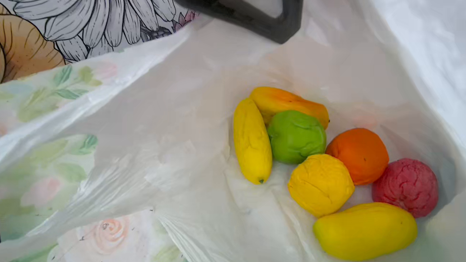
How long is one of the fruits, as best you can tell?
about 11.0 cm
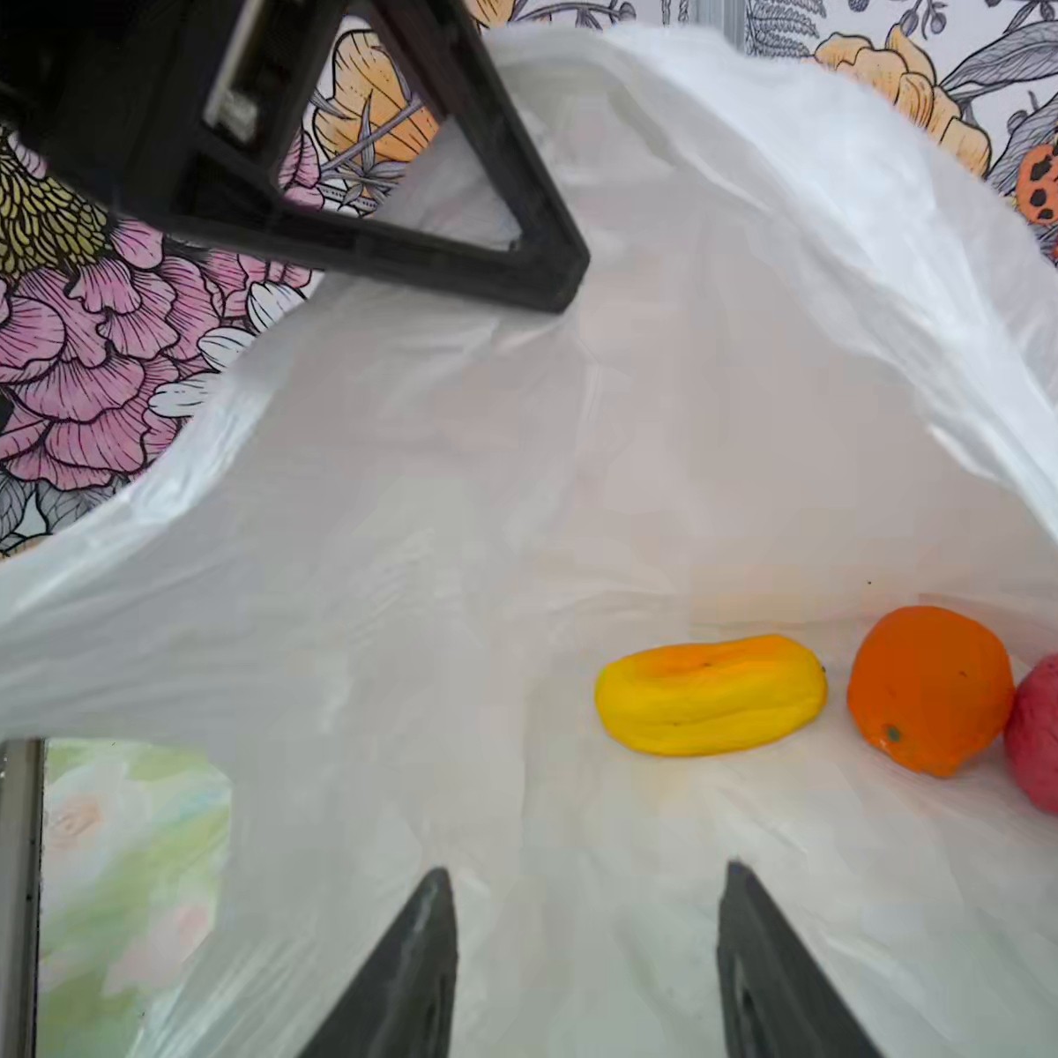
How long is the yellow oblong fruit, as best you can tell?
about 12.6 cm
